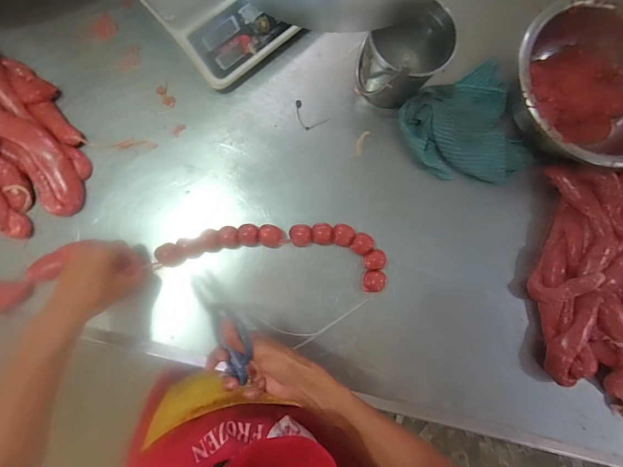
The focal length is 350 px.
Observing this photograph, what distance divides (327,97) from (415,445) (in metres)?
0.524

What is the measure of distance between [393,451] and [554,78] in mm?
656

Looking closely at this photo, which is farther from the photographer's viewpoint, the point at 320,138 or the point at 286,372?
the point at 320,138

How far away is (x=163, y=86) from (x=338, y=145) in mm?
314

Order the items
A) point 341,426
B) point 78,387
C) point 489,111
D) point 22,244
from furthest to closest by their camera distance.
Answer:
1. point 489,111
2. point 22,244
3. point 78,387
4. point 341,426

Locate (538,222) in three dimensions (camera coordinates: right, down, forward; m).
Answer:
(0.413, -0.020, 0.614)

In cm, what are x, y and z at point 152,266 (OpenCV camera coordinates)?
(-25.1, 5.1, 55.7)

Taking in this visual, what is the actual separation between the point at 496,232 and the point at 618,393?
330mm

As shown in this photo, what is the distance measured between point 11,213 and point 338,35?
605 mm

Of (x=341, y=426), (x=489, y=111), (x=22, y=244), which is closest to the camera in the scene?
(x=341, y=426)

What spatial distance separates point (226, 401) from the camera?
507mm

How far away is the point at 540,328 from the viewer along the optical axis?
0.586 metres

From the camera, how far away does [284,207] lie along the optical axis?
1.925 ft

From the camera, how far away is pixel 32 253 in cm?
54.7

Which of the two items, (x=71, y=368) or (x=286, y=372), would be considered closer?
(x=286, y=372)

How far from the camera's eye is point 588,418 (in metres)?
0.579

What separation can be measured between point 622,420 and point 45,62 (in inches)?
44.67

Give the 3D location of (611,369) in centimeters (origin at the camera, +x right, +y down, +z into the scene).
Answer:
(50.8, 22.9, 57.9)

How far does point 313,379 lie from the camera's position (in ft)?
1.407

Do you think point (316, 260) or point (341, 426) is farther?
point (316, 260)

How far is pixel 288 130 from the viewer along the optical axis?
0.595 m

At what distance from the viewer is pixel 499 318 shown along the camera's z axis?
60.1cm

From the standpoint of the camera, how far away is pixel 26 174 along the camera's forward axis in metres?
0.537
